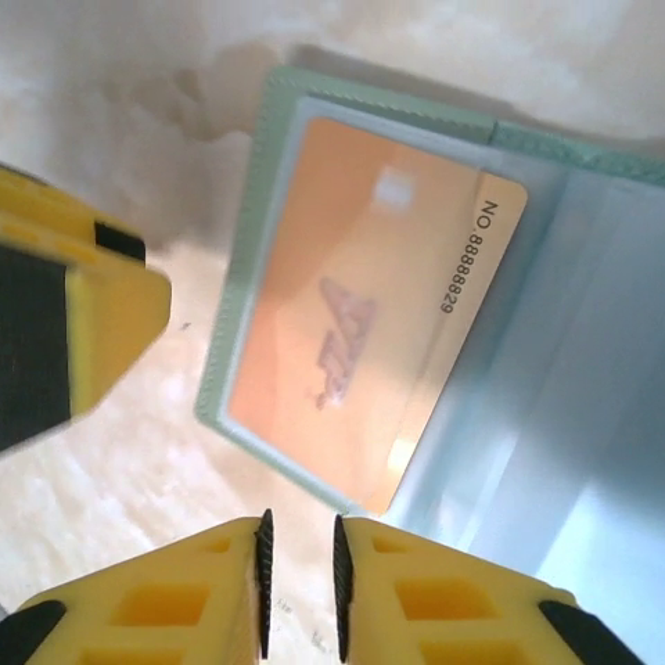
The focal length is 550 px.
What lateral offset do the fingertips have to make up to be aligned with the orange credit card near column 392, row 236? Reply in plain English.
Lining my fingers up with the orange credit card takes a sideways move of 0.9 inches right.

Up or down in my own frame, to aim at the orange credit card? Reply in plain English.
For pointing at the orange credit card, the required shift in the wrist image is up.

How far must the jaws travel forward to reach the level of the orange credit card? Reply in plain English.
Along the gripper's pointing direction, the orange credit card lies ahead of the fingertips by 2.4 inches.

